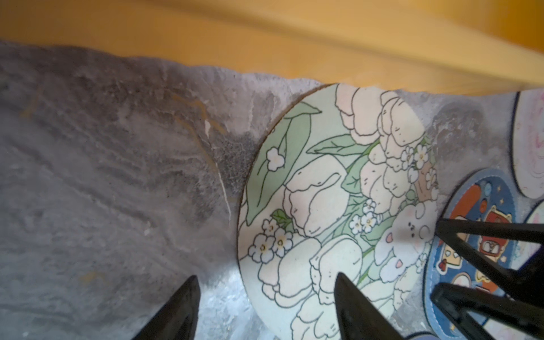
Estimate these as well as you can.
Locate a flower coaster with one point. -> 333,200
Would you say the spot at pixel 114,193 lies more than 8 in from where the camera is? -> no
